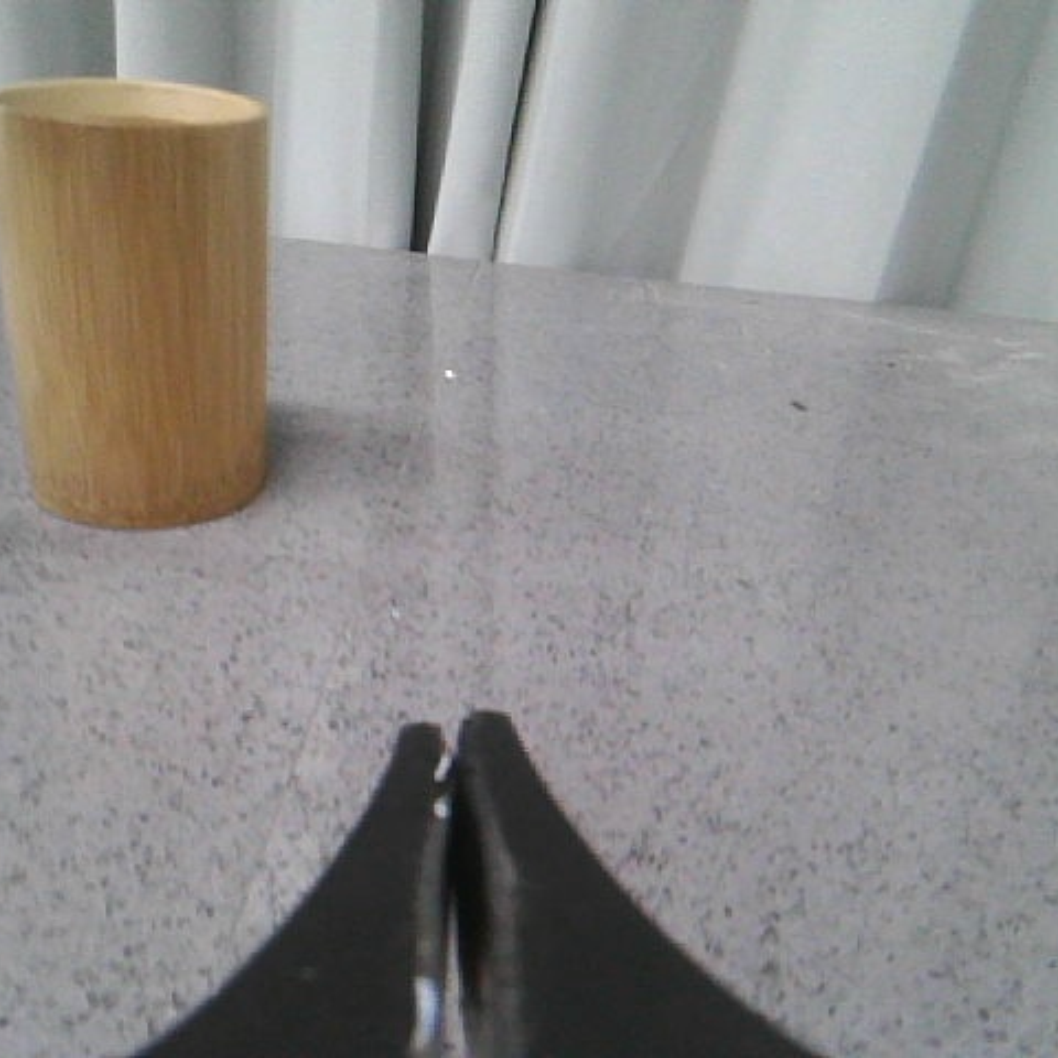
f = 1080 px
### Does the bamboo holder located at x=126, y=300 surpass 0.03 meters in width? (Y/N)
Y.

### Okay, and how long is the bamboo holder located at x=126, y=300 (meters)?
0.145

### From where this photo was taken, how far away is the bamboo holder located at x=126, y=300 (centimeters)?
31.2

